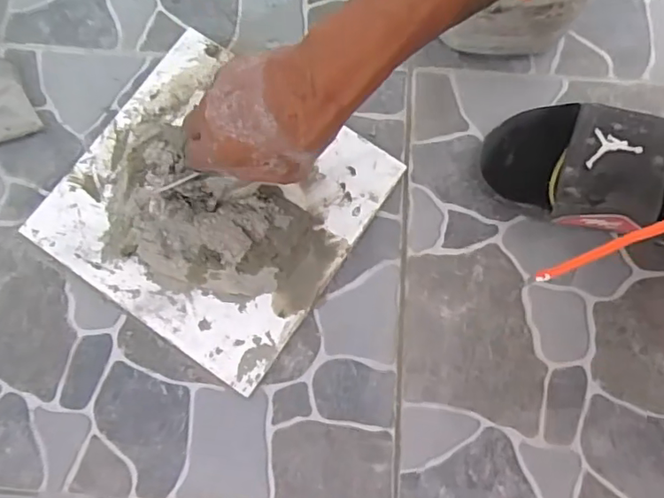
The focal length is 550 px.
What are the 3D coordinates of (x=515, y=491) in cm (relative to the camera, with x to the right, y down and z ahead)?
(14.7, 19.3, 44.2)

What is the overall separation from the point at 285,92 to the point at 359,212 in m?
0.191

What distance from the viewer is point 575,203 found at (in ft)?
1.469

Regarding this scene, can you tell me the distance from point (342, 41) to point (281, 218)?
0.637 feet

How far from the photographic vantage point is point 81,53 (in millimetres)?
536

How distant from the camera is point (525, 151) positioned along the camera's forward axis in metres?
0.479

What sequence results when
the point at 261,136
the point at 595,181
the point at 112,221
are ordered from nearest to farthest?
1. the point at 261,136
2. the point at 595,181
3. the point at 112,221

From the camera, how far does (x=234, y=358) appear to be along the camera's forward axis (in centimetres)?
46.5

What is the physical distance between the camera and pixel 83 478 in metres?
0.450

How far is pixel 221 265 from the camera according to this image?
456 millimetres

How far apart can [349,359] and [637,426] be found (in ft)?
0.793

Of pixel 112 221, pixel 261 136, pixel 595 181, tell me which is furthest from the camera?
pixel 112 221

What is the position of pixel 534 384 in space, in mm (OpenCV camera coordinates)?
(170, 113, 465)

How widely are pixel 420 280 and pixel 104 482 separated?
0.311 metres

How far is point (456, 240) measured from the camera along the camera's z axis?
496 millimetres

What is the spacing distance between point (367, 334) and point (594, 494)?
8.63 inches

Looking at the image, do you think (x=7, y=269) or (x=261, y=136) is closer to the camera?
(x=261, y=136)

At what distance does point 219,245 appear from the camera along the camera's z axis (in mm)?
452

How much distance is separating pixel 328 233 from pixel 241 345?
12.2cm

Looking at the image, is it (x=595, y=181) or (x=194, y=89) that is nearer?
(x=595, y=181)

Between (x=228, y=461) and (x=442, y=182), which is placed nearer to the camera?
(x=228, y=461)

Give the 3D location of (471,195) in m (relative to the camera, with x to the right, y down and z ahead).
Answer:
(0.127, -0.049, 0.505)

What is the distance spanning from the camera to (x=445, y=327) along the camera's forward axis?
0.478 meters
